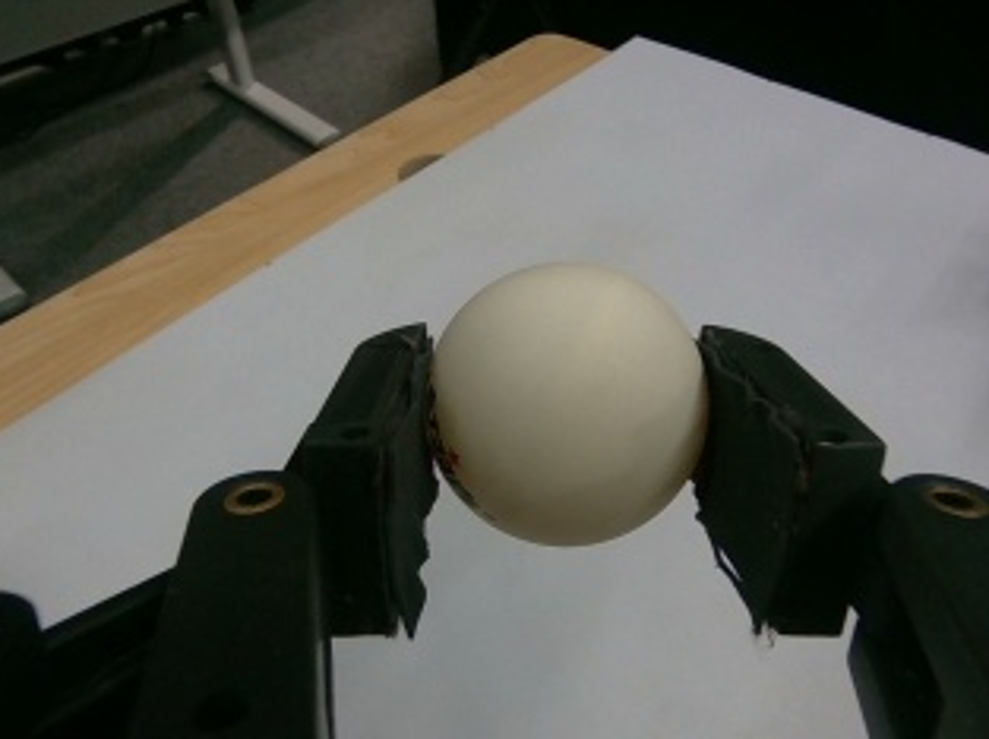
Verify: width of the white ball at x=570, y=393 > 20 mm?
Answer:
yep
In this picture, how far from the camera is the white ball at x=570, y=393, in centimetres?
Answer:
About 8.9 cm.
